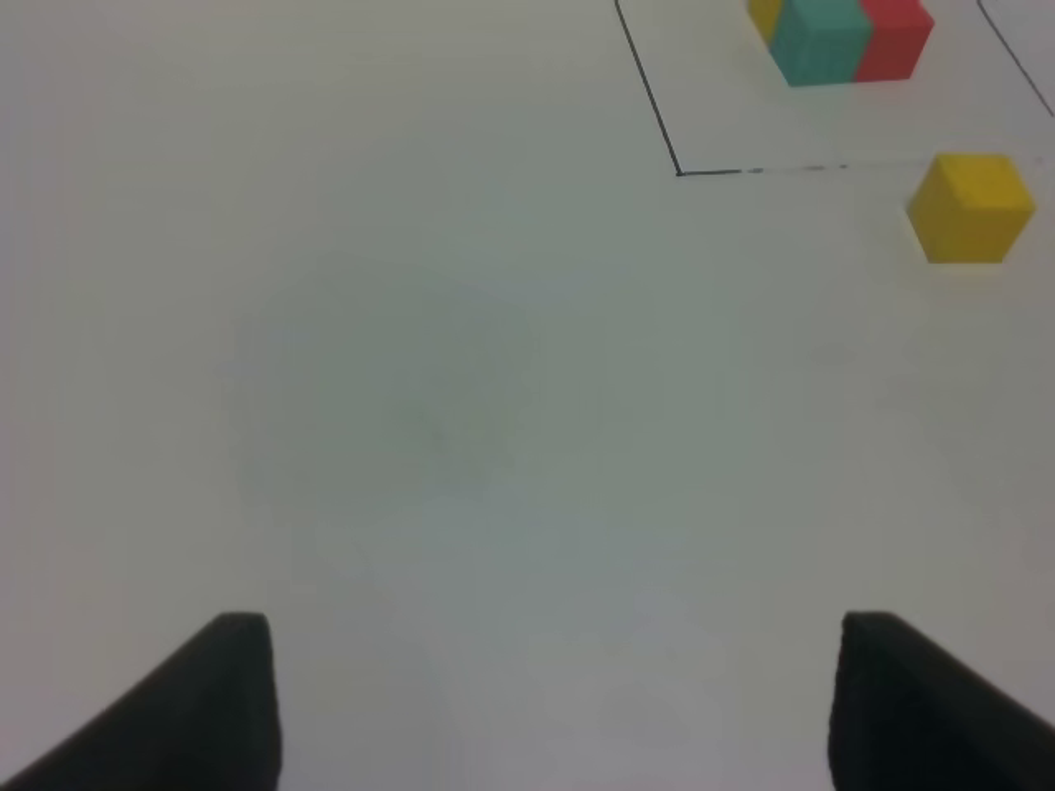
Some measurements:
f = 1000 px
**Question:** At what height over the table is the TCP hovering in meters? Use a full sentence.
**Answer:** To bring its tips level with the table, the hand must descend 0.225 meters.

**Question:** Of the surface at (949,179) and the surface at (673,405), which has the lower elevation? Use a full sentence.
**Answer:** Of the surface at (949,179) and the surface at (673,405), the surface at (673,405) is lower.

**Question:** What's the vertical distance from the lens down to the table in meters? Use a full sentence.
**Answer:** The lens's height over the table is 0.341 meters.

